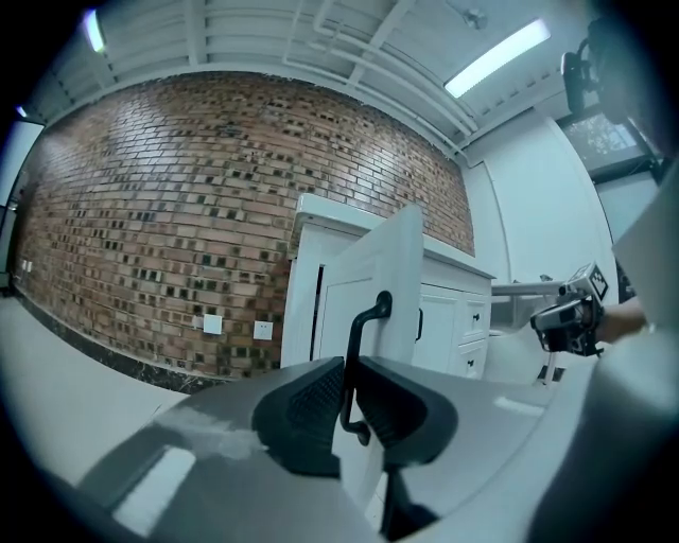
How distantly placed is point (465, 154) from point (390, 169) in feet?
6.449

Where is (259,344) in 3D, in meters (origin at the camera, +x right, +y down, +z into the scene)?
(-0.401, 0.343, 0.687)

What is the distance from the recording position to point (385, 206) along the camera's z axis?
3.548 feet

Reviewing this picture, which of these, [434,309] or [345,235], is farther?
[434,309]

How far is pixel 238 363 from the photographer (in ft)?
2.094

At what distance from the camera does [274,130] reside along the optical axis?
762mm

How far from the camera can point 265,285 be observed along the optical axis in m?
0.726

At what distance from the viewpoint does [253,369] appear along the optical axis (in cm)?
65.9

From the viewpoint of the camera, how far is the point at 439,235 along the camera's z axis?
1.399 meters

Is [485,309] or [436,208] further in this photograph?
[436,208]

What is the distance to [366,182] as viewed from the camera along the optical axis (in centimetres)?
103.0

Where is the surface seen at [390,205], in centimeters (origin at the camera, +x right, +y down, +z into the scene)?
(36.1, -50.9, 110.9)

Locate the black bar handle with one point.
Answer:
(353,349)

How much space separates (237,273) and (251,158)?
651 millimetres

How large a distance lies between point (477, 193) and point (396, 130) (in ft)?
4.647

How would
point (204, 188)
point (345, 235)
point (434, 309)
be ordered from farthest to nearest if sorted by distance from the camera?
1. point (204, 188)
2. point (434, 309)
3. point (345, 235)

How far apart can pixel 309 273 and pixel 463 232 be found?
6.649ft

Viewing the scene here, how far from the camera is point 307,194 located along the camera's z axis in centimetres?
33.4
